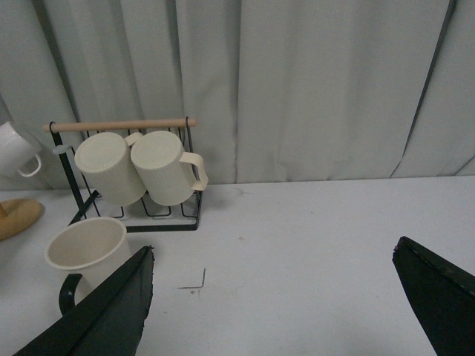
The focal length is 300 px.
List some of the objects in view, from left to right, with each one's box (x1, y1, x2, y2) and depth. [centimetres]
1. white mug: [0, 122, 42, 177], 47.1 cm
2. grey curtain: [0, 0, 475, 189], 49.7 cm
3. wooden mug tree: [0, 199, 42, 240], 53.7 cm
4. black metal dish rack: [44, 117, 203, 233], 47.0 cm
5. white mug: [45, 217, 132, 302], 40.7 cm
6. white mug: [75, 132, 146, 205], 40.8 cm
7. white mug: [131, 131, 208, 206], 41.0 cm

